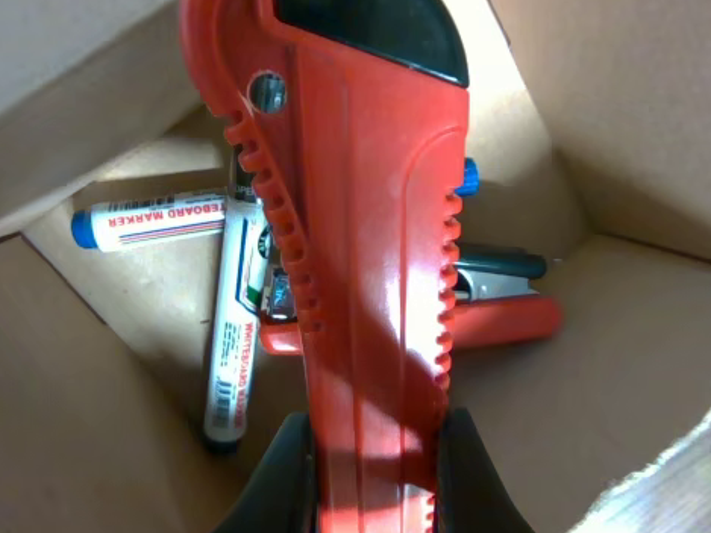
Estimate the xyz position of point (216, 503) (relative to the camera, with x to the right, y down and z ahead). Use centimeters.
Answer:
(-4.8, 8.2, 17.1)

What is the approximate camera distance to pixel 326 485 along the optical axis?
7.9cm

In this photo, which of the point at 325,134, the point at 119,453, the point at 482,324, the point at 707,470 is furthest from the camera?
the point at 707,470

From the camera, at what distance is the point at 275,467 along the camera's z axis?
0.070 m

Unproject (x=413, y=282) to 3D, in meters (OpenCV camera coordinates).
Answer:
(0.008, 0.002, 0.071)

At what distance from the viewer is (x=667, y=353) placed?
13.9 centimetres

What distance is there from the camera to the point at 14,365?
4.91 inches

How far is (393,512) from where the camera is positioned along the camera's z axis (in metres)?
0.082

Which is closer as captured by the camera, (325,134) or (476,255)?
(325,134)

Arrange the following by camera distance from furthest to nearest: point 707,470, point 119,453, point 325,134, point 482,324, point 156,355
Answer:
point 707,470 → point 156,355 → point 482,324 → point 119,453 → point 325,134

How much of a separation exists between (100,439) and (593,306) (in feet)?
0.535

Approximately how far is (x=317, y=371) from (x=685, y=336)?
12.1 cm

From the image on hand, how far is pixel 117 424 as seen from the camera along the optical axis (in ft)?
0.487

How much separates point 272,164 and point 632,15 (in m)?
0.114

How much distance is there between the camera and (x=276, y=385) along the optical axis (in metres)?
0.196

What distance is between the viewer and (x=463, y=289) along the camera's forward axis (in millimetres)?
163

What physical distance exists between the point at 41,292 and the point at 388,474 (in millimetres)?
130

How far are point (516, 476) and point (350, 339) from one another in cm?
9.3

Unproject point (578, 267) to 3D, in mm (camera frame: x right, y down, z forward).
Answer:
(90, 0, 198)

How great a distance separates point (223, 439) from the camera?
185 mm

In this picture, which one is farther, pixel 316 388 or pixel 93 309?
pixel 93 309

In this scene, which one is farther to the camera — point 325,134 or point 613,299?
point 613,299
